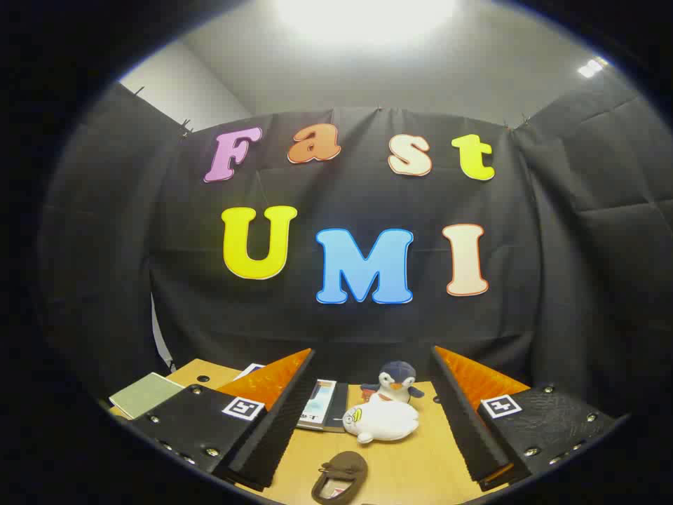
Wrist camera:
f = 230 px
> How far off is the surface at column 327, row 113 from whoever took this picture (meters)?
0.89m
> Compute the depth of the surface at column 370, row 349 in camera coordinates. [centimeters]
74cm
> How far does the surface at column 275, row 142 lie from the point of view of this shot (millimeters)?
903mm
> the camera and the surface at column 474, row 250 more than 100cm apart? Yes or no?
No
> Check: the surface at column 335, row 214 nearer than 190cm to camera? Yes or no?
Yes
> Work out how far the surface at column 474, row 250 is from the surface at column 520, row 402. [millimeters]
795mm
